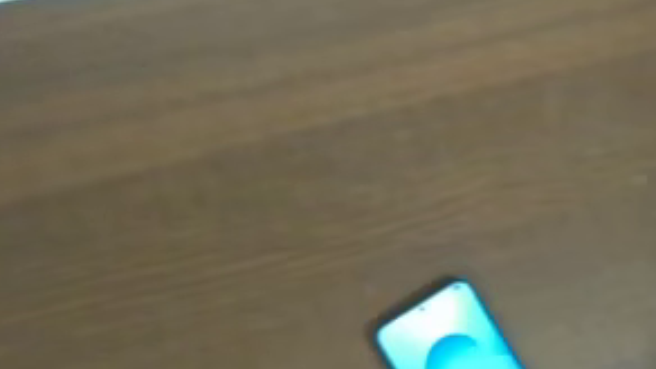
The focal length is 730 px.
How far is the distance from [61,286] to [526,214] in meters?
0.319

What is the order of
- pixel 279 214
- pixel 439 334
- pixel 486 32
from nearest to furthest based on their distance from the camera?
pixel 439 334, pixel 279 214, pixel 486 32

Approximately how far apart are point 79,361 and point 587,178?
370mm

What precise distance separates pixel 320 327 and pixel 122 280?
0.133m

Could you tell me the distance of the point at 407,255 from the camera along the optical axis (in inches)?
20.02

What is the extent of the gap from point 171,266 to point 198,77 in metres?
0.138

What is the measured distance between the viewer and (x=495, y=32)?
22.10 inches

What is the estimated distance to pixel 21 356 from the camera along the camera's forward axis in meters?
0.489

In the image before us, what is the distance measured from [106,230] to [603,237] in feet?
1.138

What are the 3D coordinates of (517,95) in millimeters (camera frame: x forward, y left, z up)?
(546, -146, 68)

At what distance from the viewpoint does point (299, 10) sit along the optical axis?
1.851ft

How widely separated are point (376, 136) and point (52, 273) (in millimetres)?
235

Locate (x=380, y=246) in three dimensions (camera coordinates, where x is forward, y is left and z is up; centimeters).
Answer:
(51.0, -3.8, -4.3)

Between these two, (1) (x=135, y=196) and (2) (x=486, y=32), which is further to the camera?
(2) (x=486, y=32)

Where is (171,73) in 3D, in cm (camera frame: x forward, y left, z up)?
(54.8, 11.0, 8.0)

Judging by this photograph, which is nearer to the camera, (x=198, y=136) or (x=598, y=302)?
(x=598, y=302)

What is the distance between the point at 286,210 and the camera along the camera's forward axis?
518 millimetres

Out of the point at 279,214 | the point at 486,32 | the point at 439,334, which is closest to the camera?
the point at 439,334

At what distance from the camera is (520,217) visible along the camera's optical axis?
1.698ft

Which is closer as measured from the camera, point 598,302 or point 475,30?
point 598,302

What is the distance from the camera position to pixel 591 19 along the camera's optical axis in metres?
0.567

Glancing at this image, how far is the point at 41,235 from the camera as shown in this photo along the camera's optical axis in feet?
1.680

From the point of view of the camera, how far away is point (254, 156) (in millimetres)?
529
